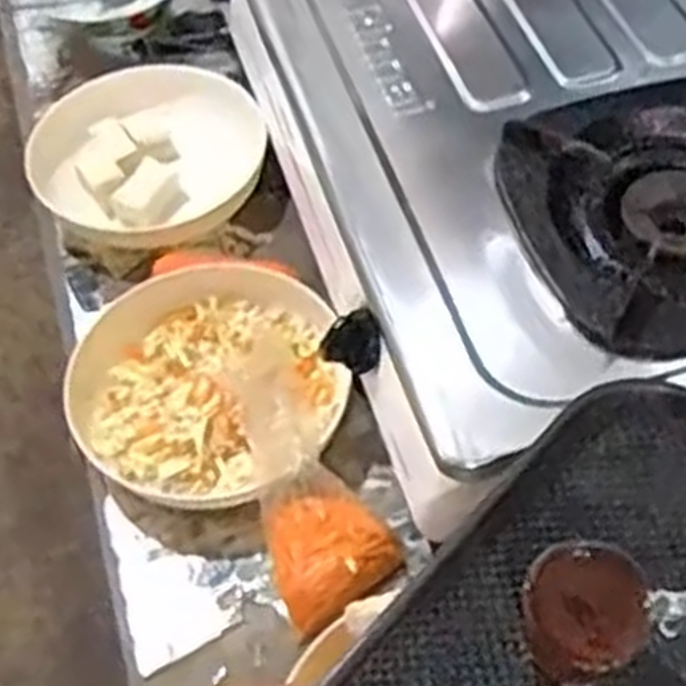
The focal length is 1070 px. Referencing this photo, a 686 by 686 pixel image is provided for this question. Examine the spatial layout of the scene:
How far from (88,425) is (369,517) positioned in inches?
8.20

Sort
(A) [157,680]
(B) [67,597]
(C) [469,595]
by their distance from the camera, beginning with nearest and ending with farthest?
(C) [469,595], (A) [157,680], (B) [67,597]

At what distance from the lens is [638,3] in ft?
2.641

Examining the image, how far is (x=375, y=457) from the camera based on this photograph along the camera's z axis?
718 mm

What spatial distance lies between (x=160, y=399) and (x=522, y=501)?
0.306 metres

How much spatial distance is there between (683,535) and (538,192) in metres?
0.252

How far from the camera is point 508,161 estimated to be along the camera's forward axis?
2.287 ft

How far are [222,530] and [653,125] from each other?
1.292 feet

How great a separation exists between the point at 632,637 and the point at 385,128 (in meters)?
0.423

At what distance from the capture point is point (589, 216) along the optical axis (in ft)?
2.220

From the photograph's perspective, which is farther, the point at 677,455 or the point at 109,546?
the point at 109,546

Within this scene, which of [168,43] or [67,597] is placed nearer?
[168,43]

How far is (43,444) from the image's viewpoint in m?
1.645

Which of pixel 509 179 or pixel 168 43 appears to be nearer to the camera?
pixel 509 179

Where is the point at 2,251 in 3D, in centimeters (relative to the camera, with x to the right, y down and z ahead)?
(-55.9, -15.0, 179.7)

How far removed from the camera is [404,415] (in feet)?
2.158

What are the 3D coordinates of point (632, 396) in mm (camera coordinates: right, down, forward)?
(152, 28, 554)

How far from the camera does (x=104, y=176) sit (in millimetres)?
860

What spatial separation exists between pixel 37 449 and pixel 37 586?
240 millimetres

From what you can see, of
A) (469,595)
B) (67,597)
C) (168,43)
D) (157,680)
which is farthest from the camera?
(67,597)

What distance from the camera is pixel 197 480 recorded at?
27.45 inches

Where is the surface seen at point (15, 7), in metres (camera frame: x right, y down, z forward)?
(-0.291, -0.299, 0.974)

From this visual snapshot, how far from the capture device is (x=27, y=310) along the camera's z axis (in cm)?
175.9
